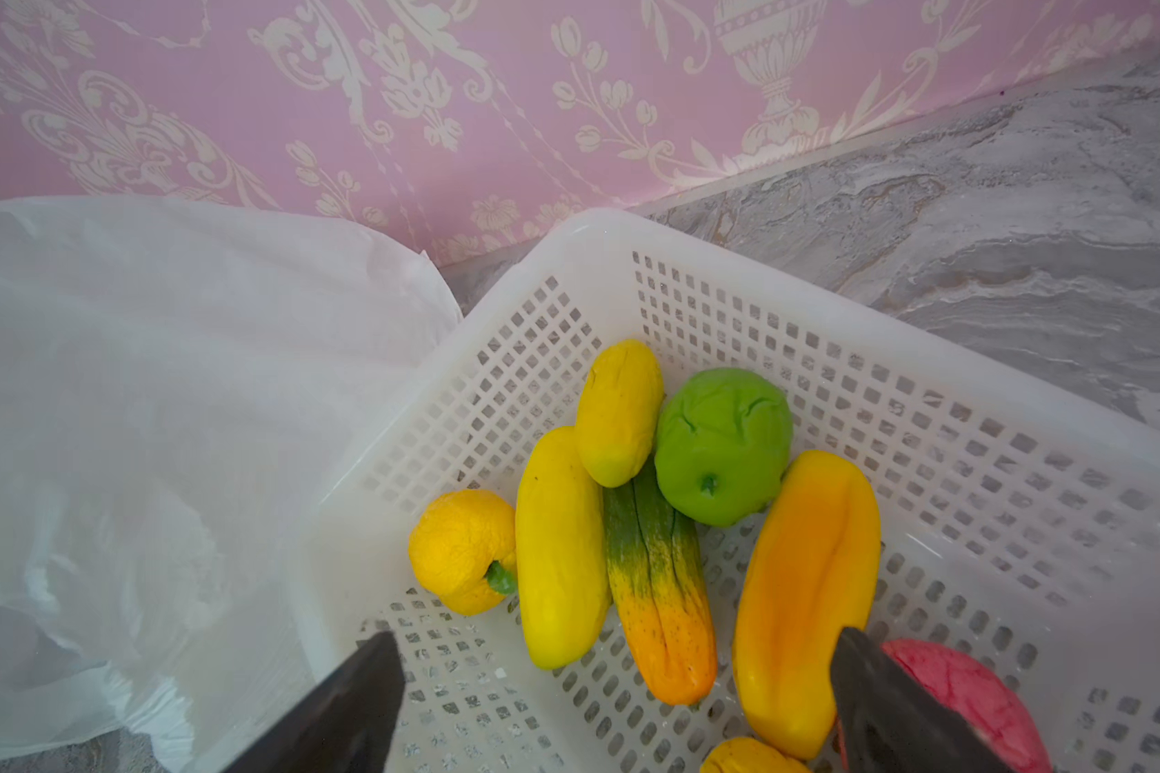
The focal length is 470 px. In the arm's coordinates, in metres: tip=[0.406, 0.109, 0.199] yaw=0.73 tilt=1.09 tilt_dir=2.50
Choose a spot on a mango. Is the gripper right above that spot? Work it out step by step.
Mango: at (807, 594)
Going straight down, the gripper lands at: (732, 691)
Gap right in the image ≈ 0.044 m
Gap up in the image ≈ 0.033 m
Image right, in the arm's axes = (cos(yaw), sin(yaw)) = (cos(0.73), sin(0.73)) = (0.745, 0.667)
Image up, in the arm's axes = (-sin(yaw), cos(yaw)) = (-0.667, 0.745)
Move = gap right × image right + gap up × image up = 0.044 × (0.745, 0.667) + 0.033 × (-0.667, 0.745) = (0.011, 0.054) m
New position = tip + move = (0.406, 0.109) + (0.011, 0.054) = (0.417, 0.163) m
Distance to move = √(0.011² + 0.054²) = 0.055 m
Lined up (within 0.02 m)? 0.055 ≥ 0.02, so no
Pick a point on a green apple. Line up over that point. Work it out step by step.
Green apple: at (725, 444)
Going straight down, the gripper lands at: (732, 691)
Gap right in the image ≈ 0.022 m
Gap up in the image ≈ 0.089 m
Image right, in the arm's axes = (cos(yaw), sin(yaw)) = (cos(0.73), sin(0.73)) = (0.745, 0.667)
Image up, in the arm's axes = (-sin(yaw), cos(yaw)) = (-0.667, 0.745)
Move = gap right × image right + gap up × image up = 0.022 × (0.745, 0.667) + 0.089 × (-0.667, 0.745) = (-0.043, 0.081) m
New position = tip + move = (0.406, 0.109) + (-0.043, 0.081) = (0.363, 0.190) m
Distance to move = √((-0.043)² + 0.081²) = 0.092 m
Already lined up (within 0.02 m)? 0.092 ≥ 0.02, so no
